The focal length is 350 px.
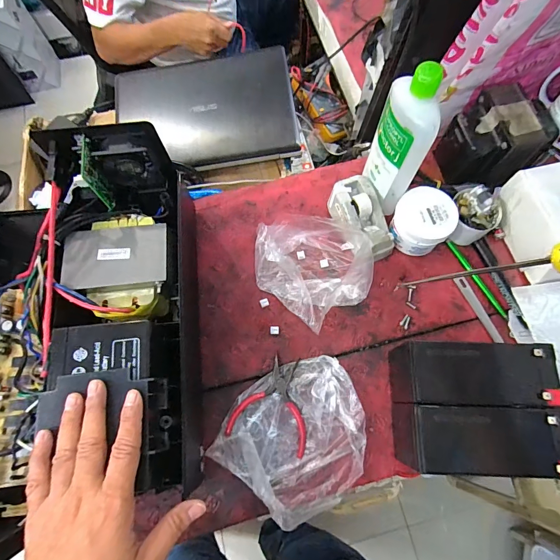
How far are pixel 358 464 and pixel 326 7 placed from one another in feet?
3.08

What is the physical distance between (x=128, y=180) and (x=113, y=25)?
627 millimetres

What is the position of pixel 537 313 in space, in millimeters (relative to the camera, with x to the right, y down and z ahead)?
(330, 43, 455)

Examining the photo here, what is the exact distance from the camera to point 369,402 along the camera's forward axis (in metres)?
0.44

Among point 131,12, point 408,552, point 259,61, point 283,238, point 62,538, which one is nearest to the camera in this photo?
point 62,538

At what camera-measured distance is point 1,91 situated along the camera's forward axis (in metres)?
1.52

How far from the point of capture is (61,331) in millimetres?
339

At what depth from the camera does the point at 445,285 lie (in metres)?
0.49

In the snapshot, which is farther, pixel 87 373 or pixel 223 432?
pixel 223 432

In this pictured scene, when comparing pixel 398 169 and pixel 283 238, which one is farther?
pixel 283 238

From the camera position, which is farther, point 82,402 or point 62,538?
point 82,402

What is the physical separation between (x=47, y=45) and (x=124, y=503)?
2025mm

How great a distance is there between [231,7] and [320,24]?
0.31 metres

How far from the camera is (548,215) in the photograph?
1.419 feet

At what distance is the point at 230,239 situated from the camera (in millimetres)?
518

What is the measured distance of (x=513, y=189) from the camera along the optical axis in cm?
46.9

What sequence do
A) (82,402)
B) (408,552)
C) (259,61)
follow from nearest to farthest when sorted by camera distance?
(82,402), (259,61), (408,552)

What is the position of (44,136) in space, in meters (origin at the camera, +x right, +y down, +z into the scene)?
(-0.244, -0.149, 0.368)

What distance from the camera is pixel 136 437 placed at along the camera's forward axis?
29.4 cm

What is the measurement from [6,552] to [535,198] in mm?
649

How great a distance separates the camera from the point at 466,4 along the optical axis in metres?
0.41

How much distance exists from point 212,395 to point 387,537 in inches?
40.66

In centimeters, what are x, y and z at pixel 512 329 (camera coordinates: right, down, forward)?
(30.7, 6.6, 46.9)
